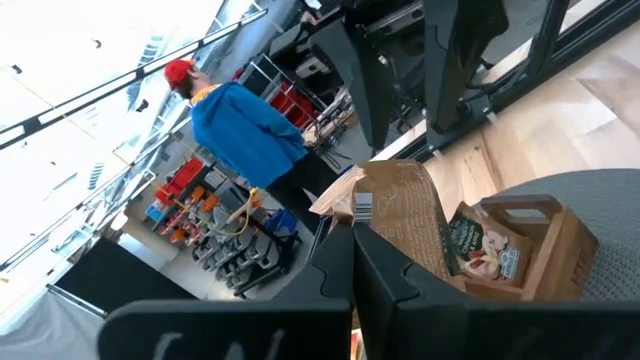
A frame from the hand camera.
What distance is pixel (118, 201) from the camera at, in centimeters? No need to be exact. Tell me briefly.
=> 474 centimeters, roughly.
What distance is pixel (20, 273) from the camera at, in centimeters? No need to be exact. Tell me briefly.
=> 391 centimeters, roughly.
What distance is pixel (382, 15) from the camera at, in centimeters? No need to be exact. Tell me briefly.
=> 20 centimeters, roughly.
